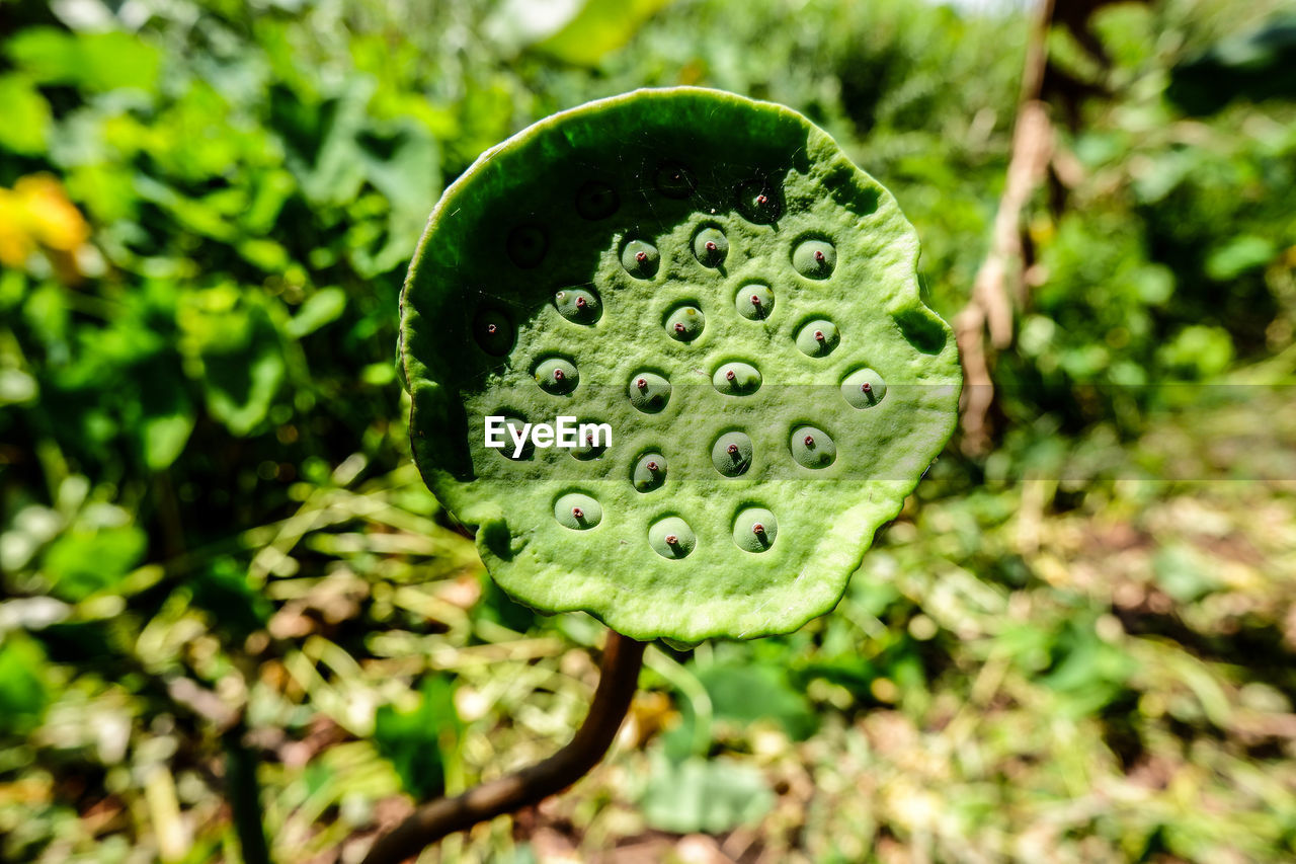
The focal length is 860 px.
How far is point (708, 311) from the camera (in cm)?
16.5
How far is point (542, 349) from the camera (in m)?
0.163
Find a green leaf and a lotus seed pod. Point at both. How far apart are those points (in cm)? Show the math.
Green leaf: pixel (704, 795), depth ~ 38.4 cm
Lotus seed pod: pixel (637, 333), depth ~ 16.5 cm
Difference in the image plane ~ 18.2 cm
Depth difference = 38.4 - 16.5 = 21.9 cm
Distance = sqrt(difference in the image plane**2 + depth difference**2) = sqrt(18.2**2 + 21.9**2) = 28.5 cm
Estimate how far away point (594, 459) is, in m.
0.163
